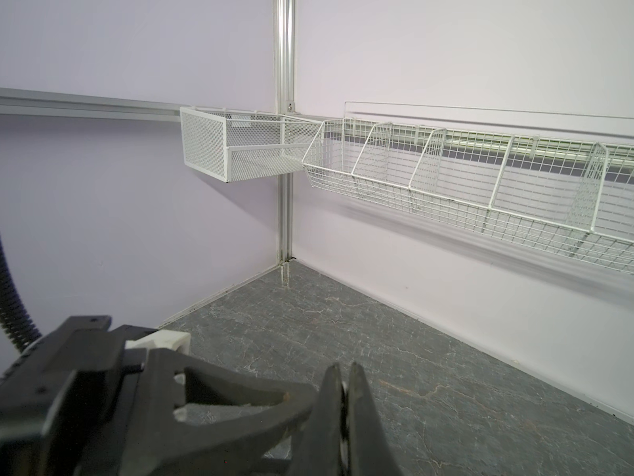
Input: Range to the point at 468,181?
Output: 48.4 centimeters.
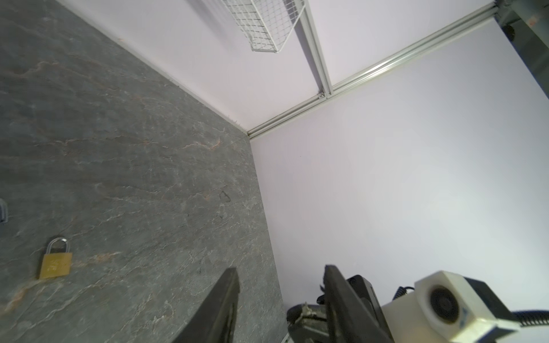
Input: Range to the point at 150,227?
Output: 34.6 centimeters.
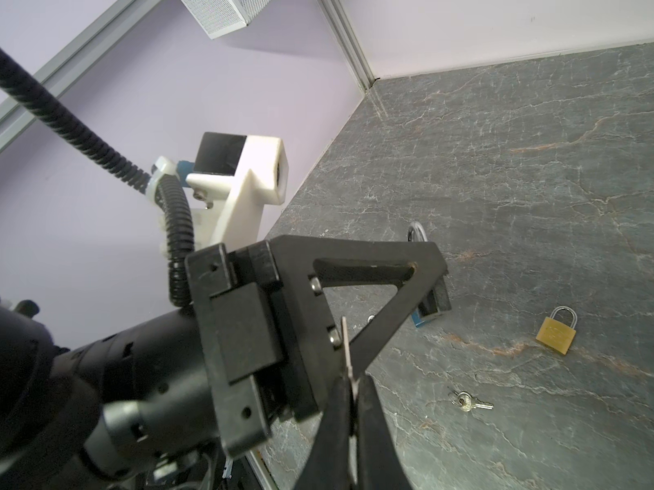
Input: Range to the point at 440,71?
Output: 56.6 centimeters.
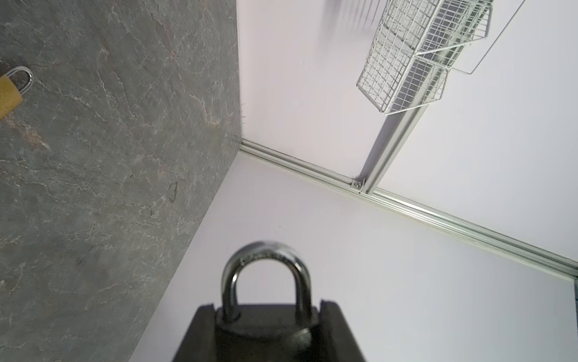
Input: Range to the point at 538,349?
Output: 80.1 centimeters.
